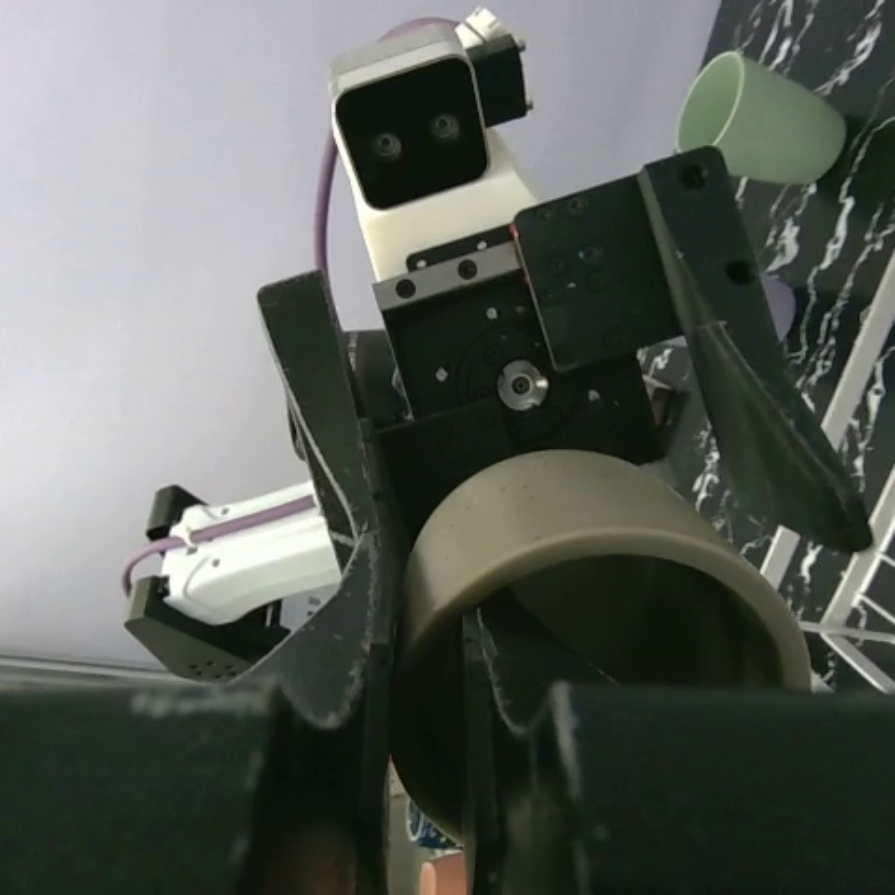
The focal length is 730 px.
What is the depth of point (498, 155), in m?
0.233
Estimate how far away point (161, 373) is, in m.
0.789
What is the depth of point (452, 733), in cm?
11.6
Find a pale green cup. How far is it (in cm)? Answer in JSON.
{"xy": [778, 135], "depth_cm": 52.1}
